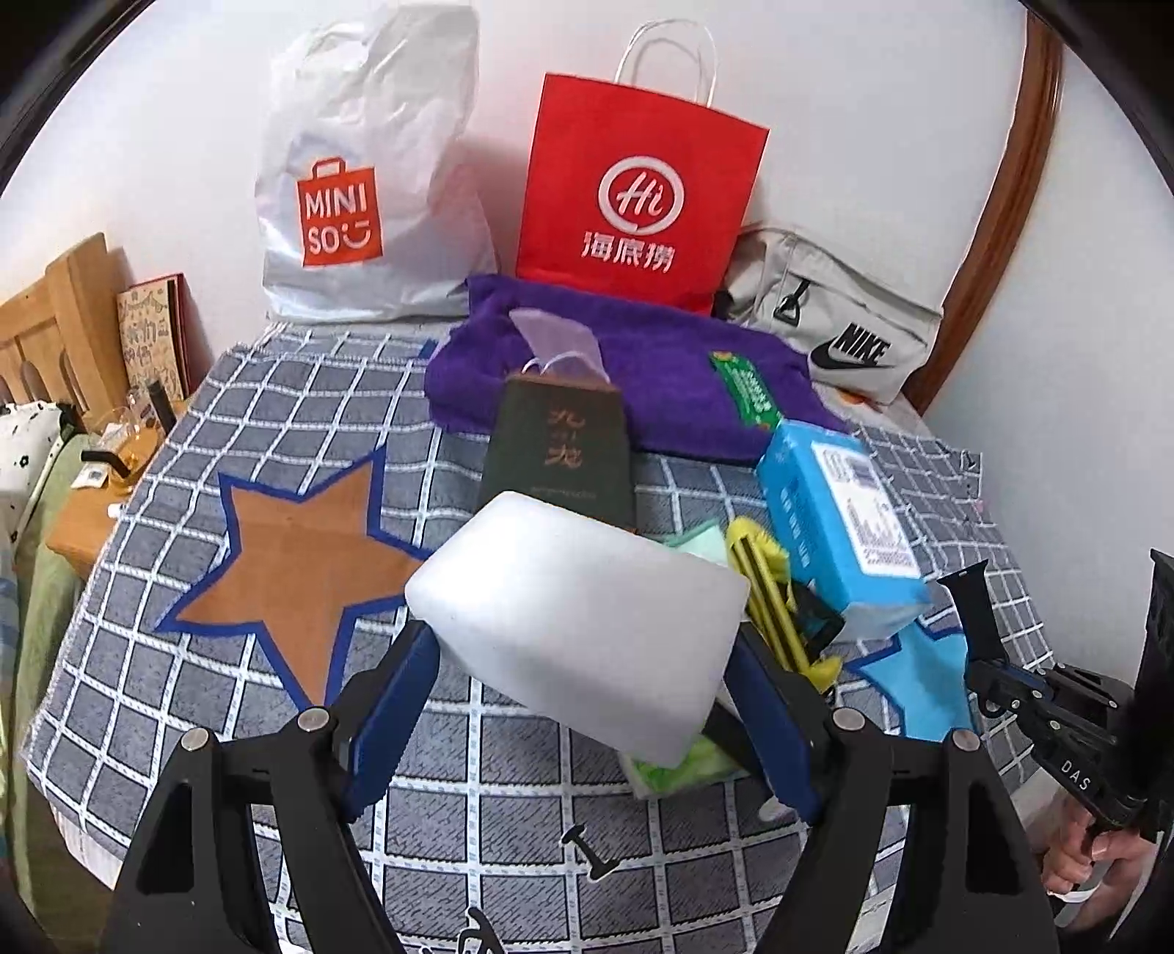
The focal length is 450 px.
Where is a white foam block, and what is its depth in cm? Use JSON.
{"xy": [605, 630], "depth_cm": 10.3}
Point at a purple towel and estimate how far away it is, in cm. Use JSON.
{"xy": [682, 412], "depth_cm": 32.8}
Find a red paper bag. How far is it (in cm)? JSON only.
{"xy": [637, 183], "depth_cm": 35.8}
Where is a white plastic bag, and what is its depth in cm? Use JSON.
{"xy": [368, 207], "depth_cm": 28.5}
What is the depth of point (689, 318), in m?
0.463
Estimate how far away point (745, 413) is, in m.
0.406
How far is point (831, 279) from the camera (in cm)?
42.7
